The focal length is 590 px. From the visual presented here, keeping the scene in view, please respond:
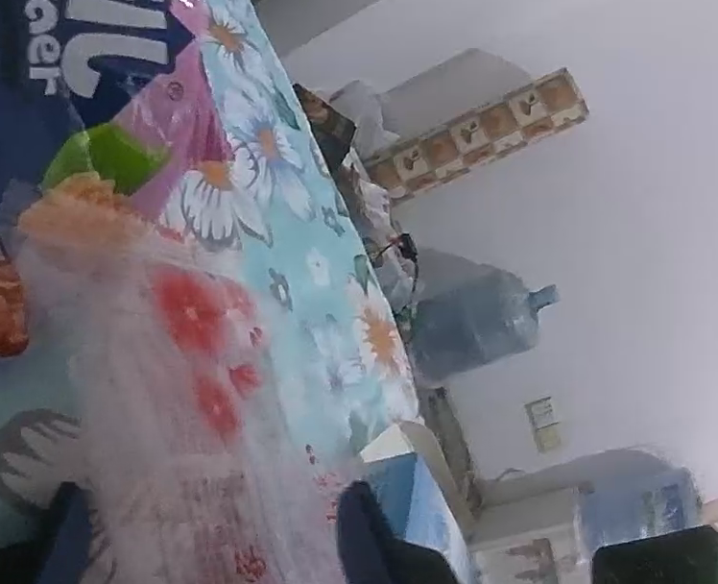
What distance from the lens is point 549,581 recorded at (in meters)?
1.660

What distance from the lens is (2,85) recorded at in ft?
0.328

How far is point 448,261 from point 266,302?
5.722 feet

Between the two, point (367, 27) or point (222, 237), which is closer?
point (222, 237)

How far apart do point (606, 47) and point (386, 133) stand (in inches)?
31.67

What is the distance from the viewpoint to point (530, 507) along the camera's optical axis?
6.002ft

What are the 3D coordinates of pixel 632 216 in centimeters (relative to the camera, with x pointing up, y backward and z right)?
(24.9, -171.5, 87.2)

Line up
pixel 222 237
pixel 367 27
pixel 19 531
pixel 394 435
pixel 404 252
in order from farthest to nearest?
pixel 404 252 > pixel 367 27 > pixel 394 435 > pixel 222 237 > pixel 19 531

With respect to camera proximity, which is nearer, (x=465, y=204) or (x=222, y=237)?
(x=222, y=237)

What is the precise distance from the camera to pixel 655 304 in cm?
171.9

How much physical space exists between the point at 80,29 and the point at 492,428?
1.972m

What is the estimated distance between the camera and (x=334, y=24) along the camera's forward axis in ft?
4.651

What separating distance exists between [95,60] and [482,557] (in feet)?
6.298

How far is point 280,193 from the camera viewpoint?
0.256m

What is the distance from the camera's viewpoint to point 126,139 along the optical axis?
5.18 inches

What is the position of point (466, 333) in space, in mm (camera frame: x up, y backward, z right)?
(-119, -1764, 328)

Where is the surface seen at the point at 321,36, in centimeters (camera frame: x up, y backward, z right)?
(66.2, -144.3, -6.7)

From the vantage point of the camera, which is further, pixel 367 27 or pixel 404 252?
pixel 404 252

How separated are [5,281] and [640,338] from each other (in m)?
1.919

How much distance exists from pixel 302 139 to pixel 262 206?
86 millimetres

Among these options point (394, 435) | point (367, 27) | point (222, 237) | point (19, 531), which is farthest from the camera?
point (367, 27)

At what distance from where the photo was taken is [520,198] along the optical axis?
182.1 cm

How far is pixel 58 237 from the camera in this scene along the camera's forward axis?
0.386 feet
